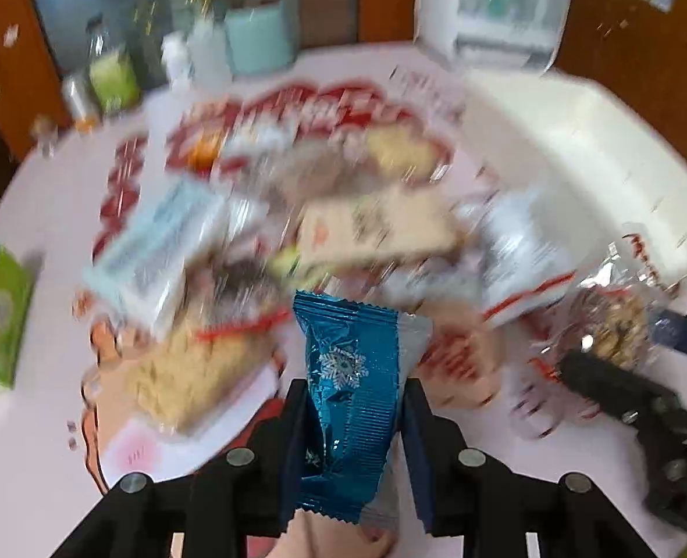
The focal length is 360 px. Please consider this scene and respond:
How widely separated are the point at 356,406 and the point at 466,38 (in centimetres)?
61.9

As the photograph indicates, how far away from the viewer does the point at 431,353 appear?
0.245m

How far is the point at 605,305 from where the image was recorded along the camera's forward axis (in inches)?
4.99

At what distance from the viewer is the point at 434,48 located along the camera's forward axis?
1.806 ft

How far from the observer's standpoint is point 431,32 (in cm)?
53.4

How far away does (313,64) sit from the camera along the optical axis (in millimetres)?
554

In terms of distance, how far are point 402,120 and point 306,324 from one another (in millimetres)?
389

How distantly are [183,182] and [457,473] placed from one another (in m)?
0.331

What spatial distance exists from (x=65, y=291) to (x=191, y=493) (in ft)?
1.100

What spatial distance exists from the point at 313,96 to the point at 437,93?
0.613 ft

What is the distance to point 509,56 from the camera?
522mm

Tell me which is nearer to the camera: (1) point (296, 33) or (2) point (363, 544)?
(2) point (363, 544)

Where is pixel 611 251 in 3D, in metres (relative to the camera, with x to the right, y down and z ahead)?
(0.126, -0.015, 0.134)

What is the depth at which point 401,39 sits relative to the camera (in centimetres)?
63.1

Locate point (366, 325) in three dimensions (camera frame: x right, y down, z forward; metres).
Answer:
(0.008, 0.016, 0.119)

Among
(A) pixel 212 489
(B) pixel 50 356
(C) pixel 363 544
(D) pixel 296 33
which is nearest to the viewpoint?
(A) pixel 212 489

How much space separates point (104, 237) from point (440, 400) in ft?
1.185

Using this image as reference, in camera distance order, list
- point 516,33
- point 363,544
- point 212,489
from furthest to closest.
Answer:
point 516,33
point 363,544
point 212,489

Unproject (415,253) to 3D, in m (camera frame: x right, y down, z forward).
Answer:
(0.053, -0.019, 0.261)

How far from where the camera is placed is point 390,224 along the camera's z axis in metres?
0.270

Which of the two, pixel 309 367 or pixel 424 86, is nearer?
pixel 309 367

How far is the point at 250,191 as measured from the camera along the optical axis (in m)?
0.300

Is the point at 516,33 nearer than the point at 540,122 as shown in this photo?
No
